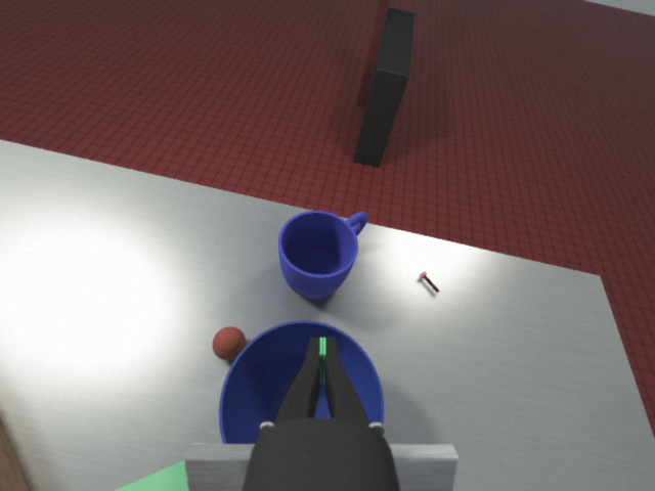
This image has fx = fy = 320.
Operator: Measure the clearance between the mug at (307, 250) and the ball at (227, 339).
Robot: approximately 6.3 cm
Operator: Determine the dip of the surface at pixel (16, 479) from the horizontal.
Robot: approximately 90°
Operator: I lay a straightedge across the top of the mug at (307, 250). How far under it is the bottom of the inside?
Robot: approximately 5.6 cm
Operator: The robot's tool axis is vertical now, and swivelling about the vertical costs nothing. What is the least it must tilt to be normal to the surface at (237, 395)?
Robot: approximately 67°
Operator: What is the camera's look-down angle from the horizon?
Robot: approximately 56°
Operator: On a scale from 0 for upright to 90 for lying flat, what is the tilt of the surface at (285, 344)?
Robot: approximately 24°
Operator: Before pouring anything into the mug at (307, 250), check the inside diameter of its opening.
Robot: approximately 7.0 cm
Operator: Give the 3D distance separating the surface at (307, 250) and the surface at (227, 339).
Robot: approximately 13.1 cm
